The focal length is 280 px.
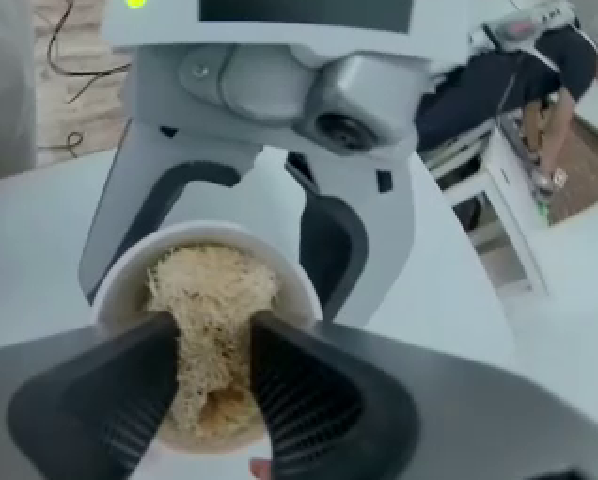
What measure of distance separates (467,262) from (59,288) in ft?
1.771

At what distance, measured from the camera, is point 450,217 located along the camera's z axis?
1.596 feet

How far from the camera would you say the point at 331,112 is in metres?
0.079

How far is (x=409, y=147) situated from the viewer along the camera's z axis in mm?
111

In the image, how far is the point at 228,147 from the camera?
9.9 centimetres

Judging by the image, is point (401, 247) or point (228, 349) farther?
point (401, 247)

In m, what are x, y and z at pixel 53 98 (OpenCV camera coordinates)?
(-1.022, -0.568, 0.797)

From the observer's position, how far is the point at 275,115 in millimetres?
85

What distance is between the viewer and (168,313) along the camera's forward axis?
3.49 inches

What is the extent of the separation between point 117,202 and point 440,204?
493mm

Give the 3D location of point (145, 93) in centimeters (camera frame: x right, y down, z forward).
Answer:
(-5.3, -5.2, 8.2)

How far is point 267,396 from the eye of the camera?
88 millimetres

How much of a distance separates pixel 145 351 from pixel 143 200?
6.0 cm

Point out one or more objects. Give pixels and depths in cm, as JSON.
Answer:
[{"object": "fibre scrubber", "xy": [207, 292], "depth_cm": 9.6}]

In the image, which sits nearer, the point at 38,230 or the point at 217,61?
the point at 217,61

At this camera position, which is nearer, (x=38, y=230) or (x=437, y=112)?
(x=38, y=230)

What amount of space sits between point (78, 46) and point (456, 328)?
171.0 centimetres

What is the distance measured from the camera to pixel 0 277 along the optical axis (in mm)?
110
